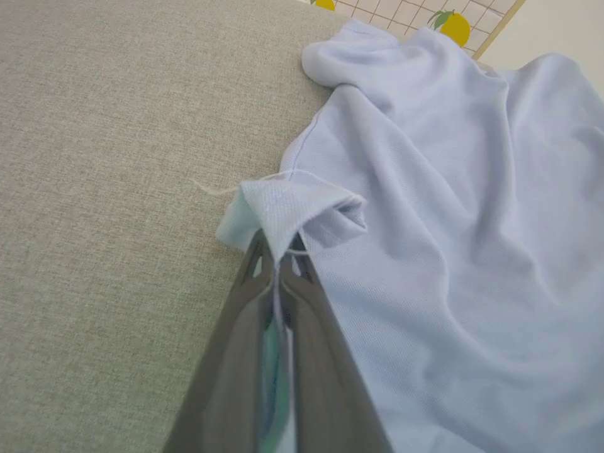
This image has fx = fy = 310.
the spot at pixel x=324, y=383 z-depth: 0.059m
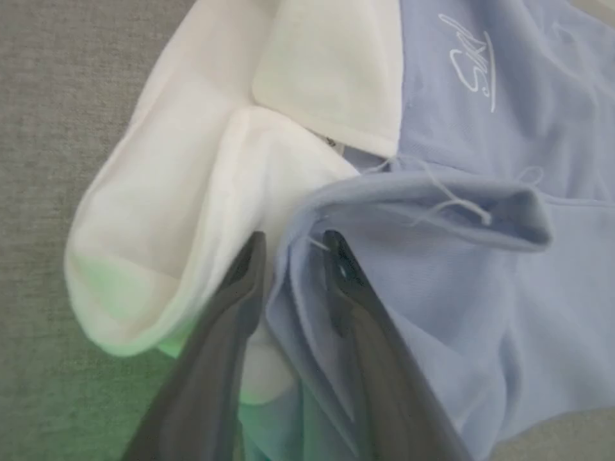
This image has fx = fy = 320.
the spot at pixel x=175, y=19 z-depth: 0.115m
